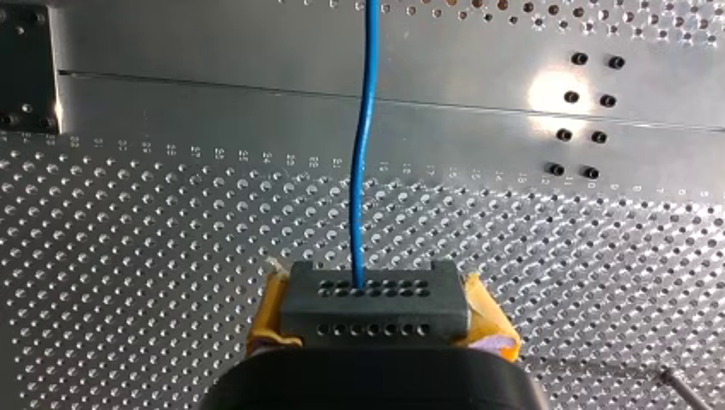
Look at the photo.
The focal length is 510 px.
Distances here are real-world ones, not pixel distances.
The segment joining pixel x=284, y=50 and pixel x=635, y=152 has a length of thirty centimetres.
Pixel x=236, y=151 lies at roughly forty-three centimetres from the camera.
The image puts pixel x=635, y=152 at a depth of forty-four centimetres.
Pixel x=171, y=137 and pixel x=236, y=151 sit about five centimetres from each other.
From pixel x=522, y=212 to pixel x=129, y=183 it is thirty-four centimetres.
